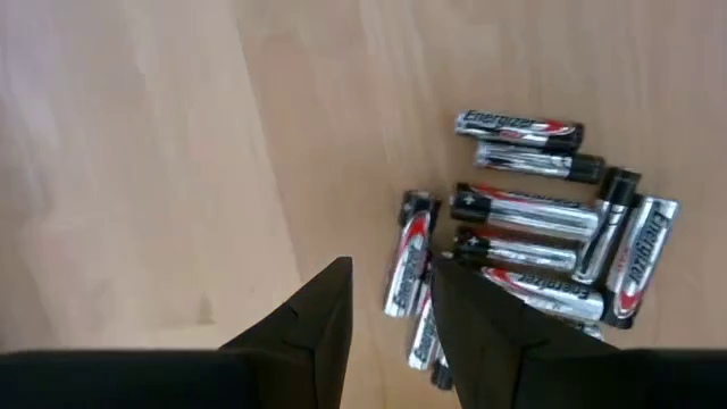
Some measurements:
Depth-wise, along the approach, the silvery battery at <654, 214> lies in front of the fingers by 1.7 cm.
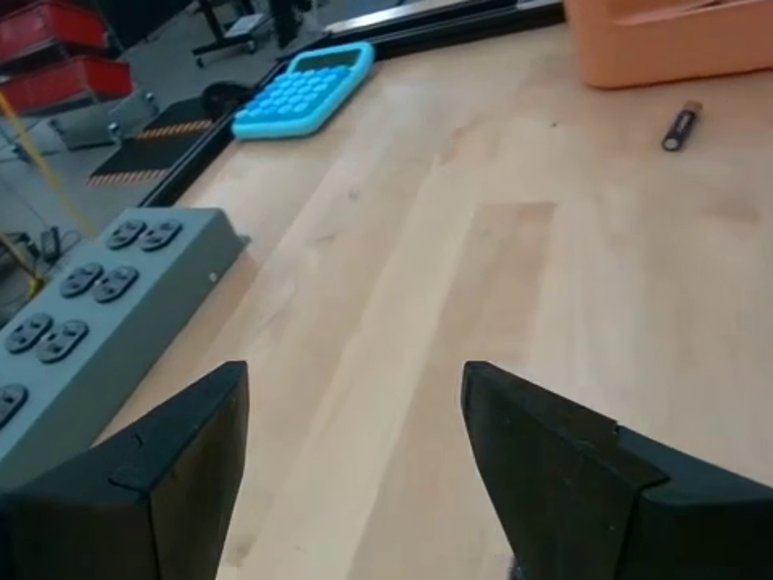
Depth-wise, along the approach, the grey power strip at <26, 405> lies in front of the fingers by 15.6 cm.
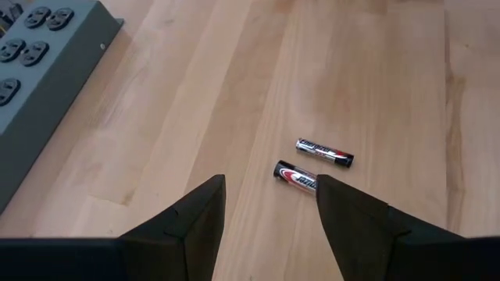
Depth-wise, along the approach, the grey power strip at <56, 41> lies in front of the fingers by 20.1 cm.
